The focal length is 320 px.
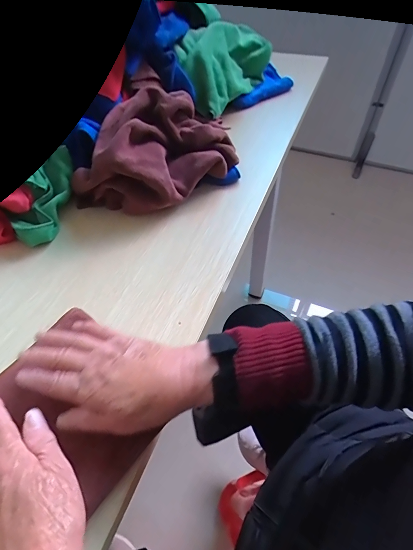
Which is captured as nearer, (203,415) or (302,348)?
(302,348)

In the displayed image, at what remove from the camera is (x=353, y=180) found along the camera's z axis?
2.217m

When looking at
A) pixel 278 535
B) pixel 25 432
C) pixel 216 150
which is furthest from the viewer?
pixel 216 150

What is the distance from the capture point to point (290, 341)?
0.264 m

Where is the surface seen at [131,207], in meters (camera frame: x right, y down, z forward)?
(-0.115, -0.103, 0.496)

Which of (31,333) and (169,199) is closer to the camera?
(31,333)

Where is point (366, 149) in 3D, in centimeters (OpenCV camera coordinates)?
(101.9, -79.7, 205.5)

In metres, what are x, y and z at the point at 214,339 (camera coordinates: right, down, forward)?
(0.007, 0.057, 0.286)

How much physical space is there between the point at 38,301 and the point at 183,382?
265 mm

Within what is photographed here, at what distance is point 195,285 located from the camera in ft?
1.367

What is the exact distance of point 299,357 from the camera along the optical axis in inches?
10.12

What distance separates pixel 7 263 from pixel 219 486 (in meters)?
0.844

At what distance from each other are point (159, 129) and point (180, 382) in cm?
40.4

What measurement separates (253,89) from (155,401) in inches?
29.40

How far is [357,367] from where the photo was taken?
0.822 ft

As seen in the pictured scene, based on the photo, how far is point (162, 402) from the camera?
0.845ft

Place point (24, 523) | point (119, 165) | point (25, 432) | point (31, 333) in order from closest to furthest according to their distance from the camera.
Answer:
point (24, 523)
point (25, 432)
point (31, 333)
point (119, 165)

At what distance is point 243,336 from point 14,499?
0.195m

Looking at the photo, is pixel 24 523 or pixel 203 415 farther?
pixel 203 415

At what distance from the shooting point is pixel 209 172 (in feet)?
1.747

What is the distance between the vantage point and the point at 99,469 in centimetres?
27.2

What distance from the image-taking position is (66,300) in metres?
0.420

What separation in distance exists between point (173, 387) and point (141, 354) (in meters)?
0.045
